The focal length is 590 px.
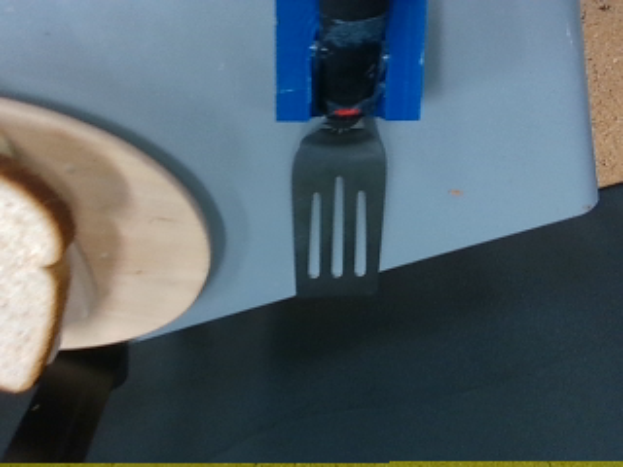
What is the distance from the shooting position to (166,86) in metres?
0.247

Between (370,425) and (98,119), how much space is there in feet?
0.906

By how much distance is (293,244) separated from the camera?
11.38 inches

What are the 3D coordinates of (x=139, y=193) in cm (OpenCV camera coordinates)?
(-7.7, -1.6, 25.3)

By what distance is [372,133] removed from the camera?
0.257m

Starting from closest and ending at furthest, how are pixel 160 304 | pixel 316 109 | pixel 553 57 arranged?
pixel 316 109 → pixel 553 57 → pixel 160 304

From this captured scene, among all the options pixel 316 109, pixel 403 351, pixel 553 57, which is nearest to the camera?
pixel 316 109

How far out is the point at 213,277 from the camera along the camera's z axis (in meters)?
0.298

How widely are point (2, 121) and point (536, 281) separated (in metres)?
0.392

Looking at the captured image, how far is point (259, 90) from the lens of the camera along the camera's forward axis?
24.8 cm

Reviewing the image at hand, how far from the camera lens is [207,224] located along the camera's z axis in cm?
28.1

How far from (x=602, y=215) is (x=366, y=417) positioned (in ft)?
0.903

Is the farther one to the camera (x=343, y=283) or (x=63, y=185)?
(x=343, y=283)

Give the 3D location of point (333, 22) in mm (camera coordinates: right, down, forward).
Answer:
(4, -65, 186)

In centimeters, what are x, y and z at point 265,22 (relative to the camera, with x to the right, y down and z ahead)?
(-2.2, -8.2, 23.5)

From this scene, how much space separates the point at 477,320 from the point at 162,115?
305 millimetres

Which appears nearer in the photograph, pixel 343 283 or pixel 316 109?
pixel 316 109

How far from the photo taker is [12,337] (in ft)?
0.770

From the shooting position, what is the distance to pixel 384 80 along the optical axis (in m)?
0.203

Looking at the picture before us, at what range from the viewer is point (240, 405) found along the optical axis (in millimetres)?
468

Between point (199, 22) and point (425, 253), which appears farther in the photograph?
point (425, 253)

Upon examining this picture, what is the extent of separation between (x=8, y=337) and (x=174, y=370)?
0.306 meters

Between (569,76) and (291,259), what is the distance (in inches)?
5.87
